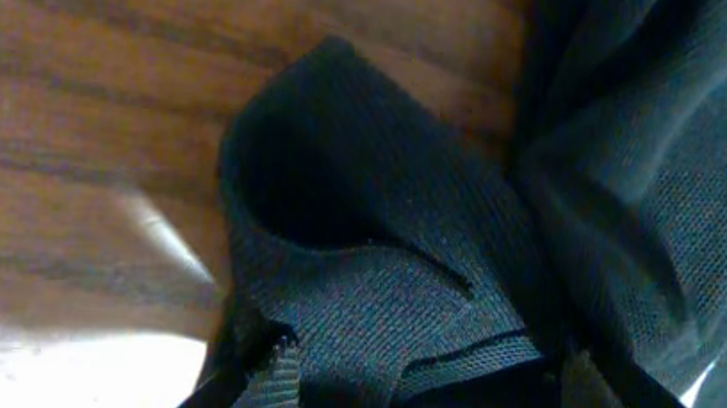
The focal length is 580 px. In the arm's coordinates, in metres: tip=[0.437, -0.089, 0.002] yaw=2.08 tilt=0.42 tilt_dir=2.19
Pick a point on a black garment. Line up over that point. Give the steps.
Black garment: at (726, 228)
Spot straight below the gripper: (410, 355)
Error right in the image ≈ 0.062 m
Error up in the image ≈ 0.012 m
Image right, in the arm's axes = (cos(yaw), sin(yaw)) = (cos(2.08), sin(2.08)) = (-0.487, 0.873)
Image up, in the arm's axes = (-sin(yaw), cos(yaw)) = (-0.873, -0.487)
Move = error right · image right + error up · image up = 0.062 · (-0.487, 0.873) + 0.012 · (-0.873, -0.487) = (-0.041, 0.048) m
New position = tip + move = (0.437, -0.089) + (-0.041, 0.048) = (0.396, -0.041) m
Distance to move = √((-0.041)² + 0.048²) = 0.063 m
Lined up before the move (within 0.02 m)? 0.063 ≥ 0.02, so no
